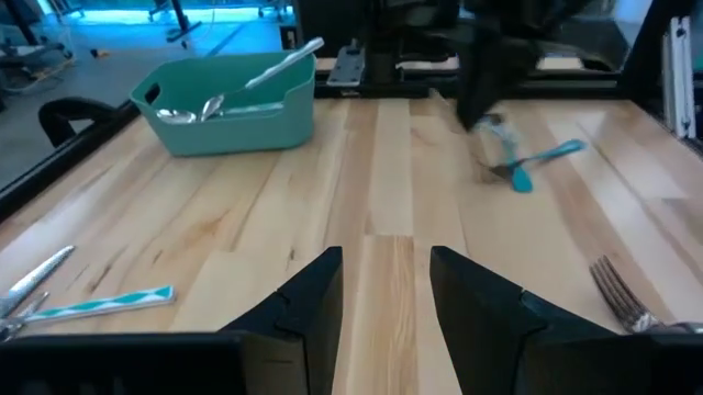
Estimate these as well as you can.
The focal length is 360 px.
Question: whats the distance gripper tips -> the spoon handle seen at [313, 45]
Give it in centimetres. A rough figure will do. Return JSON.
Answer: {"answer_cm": 41}

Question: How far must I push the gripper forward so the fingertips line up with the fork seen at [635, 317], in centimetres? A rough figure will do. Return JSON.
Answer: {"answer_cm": 10}

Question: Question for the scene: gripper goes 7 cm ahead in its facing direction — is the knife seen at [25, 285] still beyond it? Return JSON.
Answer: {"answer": true}

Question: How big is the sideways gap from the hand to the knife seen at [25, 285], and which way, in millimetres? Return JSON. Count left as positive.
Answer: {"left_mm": 273}

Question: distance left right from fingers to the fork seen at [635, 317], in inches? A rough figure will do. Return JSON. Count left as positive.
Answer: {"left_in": -7}

